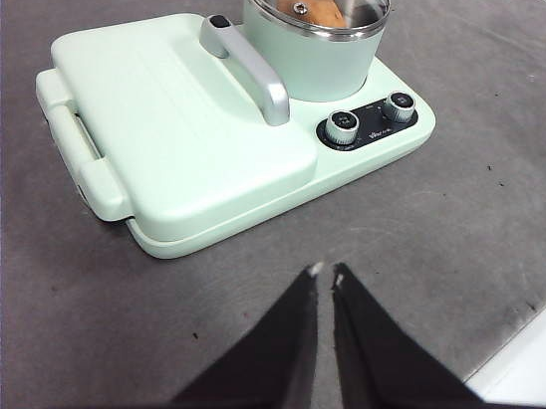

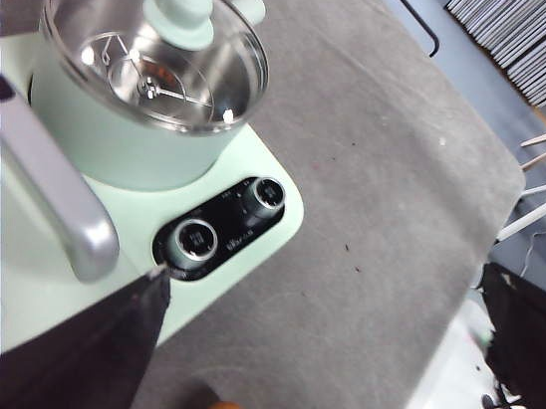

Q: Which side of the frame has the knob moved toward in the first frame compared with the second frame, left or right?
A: Right
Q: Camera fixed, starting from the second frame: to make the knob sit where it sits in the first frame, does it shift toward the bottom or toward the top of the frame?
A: Toward the top
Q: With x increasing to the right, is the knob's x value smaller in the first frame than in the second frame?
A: No
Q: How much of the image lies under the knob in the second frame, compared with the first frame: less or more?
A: Less
